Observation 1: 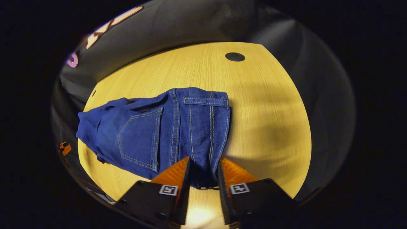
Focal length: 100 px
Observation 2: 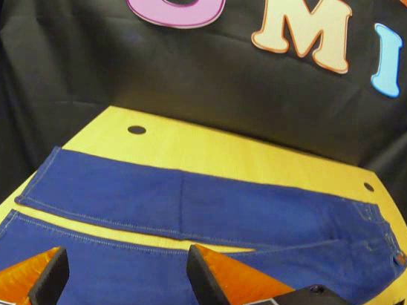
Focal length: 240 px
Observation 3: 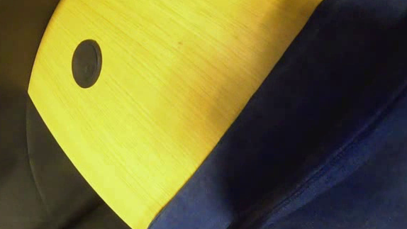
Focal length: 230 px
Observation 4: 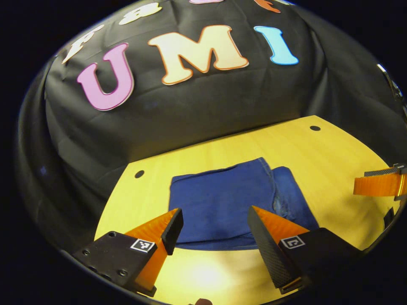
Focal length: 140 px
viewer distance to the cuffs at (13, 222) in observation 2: 25.7 cm
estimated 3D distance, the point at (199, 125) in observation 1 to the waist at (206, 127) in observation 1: 0.9 cm
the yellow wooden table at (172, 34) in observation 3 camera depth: 14.8 cm
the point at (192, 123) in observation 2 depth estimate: 73.4 cm
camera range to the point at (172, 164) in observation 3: 17.0 cm
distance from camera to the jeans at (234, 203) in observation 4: 28.2 cm
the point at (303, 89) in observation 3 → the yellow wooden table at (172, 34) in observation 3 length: 9.4 cm
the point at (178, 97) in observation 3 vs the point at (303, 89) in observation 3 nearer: The point at (303, 89) in observation 3
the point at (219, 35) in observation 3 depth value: 13.5 cm
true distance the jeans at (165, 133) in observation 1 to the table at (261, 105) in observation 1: 15.2 cm
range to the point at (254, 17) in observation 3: 12.4 cm
